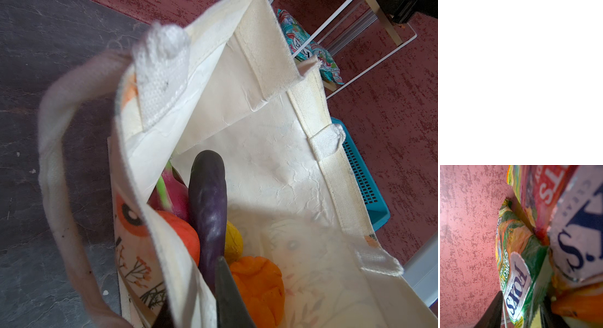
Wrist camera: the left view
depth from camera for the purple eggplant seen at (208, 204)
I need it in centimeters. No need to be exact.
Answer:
22 centimetres.
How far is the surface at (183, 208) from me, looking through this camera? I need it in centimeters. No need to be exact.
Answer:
23 centimetres.
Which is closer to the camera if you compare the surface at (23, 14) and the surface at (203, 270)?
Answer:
The surface at (203, 270).
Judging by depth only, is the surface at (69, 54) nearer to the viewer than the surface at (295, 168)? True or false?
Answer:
False.
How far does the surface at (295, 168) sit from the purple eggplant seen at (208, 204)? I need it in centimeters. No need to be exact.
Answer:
12 centimetres.
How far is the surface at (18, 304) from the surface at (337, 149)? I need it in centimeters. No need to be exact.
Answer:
40 centimetres.
